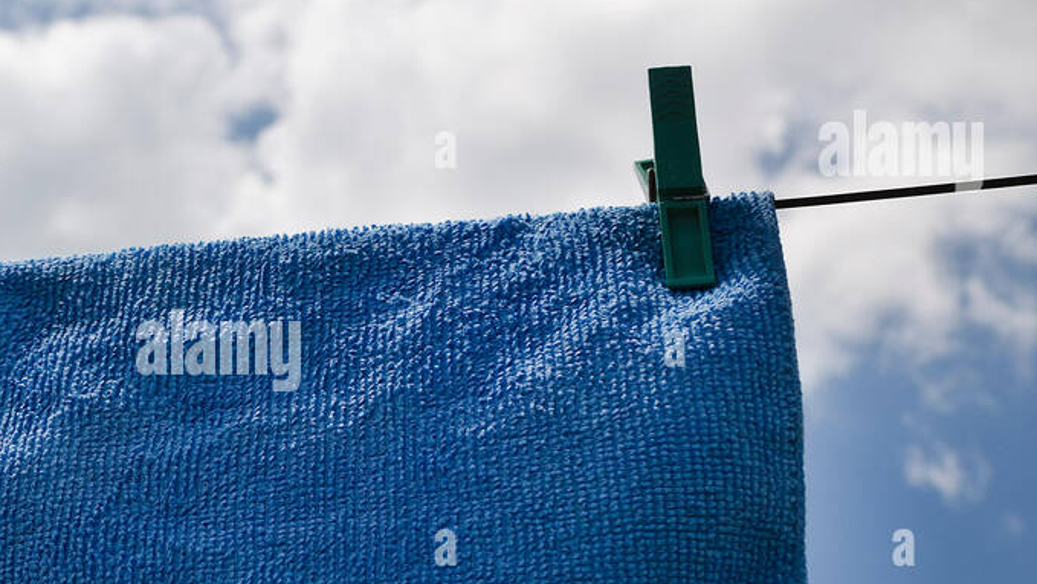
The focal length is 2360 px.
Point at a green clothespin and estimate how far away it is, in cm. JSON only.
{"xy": [677, 179], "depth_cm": 69.1}
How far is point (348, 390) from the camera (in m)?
0.689
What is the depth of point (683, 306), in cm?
67.6
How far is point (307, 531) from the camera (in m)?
0.669
